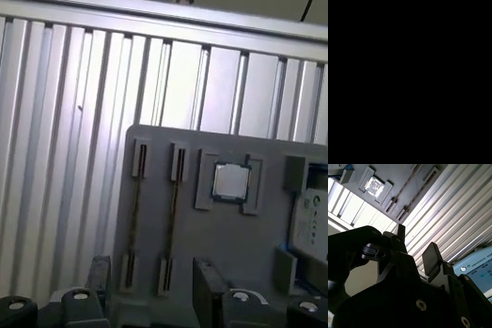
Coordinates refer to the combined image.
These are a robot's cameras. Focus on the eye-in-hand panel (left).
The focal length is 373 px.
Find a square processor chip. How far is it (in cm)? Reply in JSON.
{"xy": [230, 178], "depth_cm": 35.3}
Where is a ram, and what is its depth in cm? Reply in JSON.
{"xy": [172, 214], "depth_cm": 36.2}
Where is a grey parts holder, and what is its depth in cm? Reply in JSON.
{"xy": [200, 232], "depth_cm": 36.5}
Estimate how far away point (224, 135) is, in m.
0.36
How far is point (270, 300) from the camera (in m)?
0.37
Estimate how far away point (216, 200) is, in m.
0.36
